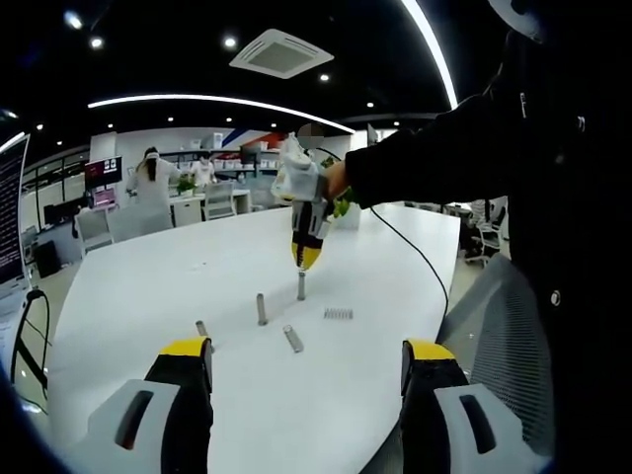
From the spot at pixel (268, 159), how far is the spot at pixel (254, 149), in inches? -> Roughly 77.3 in.
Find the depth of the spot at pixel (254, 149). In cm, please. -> Roughly 386.9 cm.
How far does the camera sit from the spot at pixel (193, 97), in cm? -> Roughly 246.0 cm.
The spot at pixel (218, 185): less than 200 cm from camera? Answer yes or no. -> No.
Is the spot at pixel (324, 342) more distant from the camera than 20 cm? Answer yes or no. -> Yes.
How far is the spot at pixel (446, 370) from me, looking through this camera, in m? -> Roughly 0.070 m.
